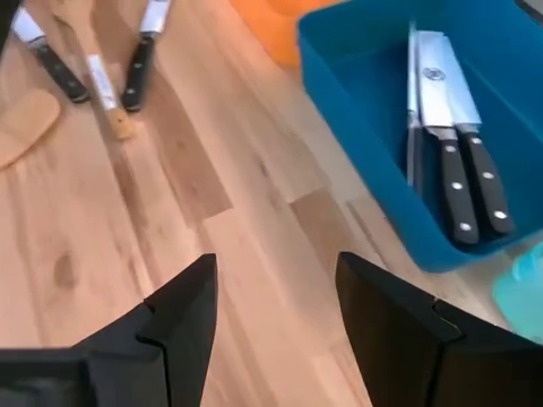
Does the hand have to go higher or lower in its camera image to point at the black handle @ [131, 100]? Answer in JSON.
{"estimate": "up"}

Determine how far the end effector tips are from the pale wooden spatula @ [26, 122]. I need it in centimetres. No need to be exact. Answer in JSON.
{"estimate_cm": 39}

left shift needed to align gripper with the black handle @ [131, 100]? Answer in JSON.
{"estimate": true}

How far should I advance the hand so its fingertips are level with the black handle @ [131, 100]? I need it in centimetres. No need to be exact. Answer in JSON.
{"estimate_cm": 29}

